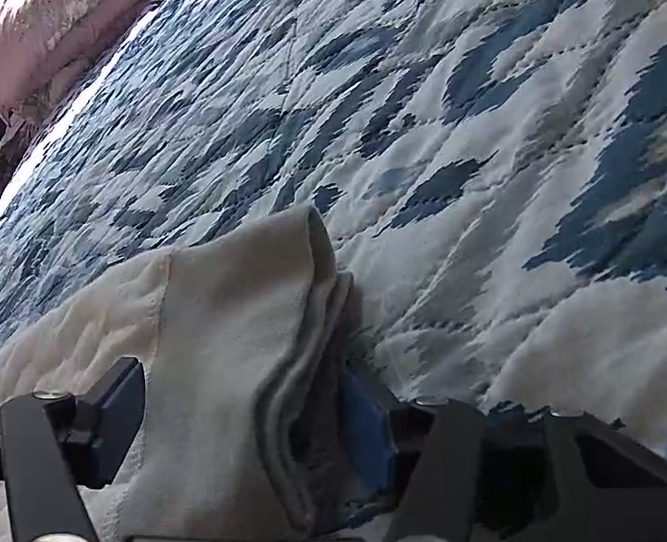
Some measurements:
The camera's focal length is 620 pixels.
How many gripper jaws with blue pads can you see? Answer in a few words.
Two jaws.
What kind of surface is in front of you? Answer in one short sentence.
It is a quilted cover with a blue and white pattern, probably on a bed.
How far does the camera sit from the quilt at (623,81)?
~14.6 cm.
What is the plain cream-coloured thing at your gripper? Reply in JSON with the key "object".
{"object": "folded cloth or garment"}
